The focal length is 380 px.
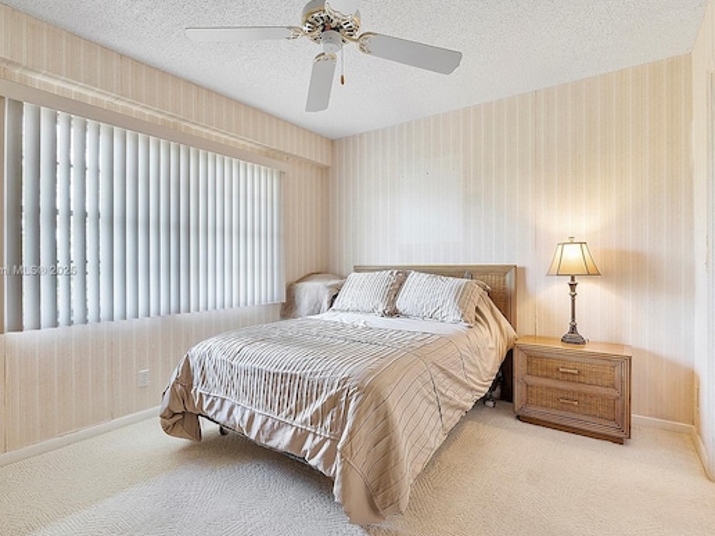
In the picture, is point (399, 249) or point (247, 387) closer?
point (247, 387)

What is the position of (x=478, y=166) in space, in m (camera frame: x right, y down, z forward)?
(1.11, -0.94, 3.54)

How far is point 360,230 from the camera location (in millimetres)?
4326

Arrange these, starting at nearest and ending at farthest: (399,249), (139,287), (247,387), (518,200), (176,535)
(176,535) → (247,387) → (139,287) → (518,200) → (399,249)

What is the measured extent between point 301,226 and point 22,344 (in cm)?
267

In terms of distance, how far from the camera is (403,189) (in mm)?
3991

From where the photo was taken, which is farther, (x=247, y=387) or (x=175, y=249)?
(x=175, y=249)

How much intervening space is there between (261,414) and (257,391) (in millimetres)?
122

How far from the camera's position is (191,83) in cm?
305

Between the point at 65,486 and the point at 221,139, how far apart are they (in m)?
2.82

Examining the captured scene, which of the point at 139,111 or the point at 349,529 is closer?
the point at 349,529

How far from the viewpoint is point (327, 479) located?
202cm

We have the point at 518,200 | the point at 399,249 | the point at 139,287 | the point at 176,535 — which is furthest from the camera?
the point at 399,249

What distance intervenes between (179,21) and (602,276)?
3425 mm

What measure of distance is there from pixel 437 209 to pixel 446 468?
93.8 inches

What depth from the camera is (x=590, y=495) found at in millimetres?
1927

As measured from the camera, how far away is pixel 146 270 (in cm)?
280

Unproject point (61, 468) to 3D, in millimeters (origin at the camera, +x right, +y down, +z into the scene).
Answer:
(-1721, 1167, 2101)

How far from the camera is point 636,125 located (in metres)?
2.89

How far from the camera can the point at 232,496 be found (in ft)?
6.13

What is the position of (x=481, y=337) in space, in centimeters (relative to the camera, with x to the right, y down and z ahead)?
(87, 49, 271)

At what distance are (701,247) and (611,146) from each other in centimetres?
103

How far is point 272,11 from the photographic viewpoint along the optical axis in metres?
2.16
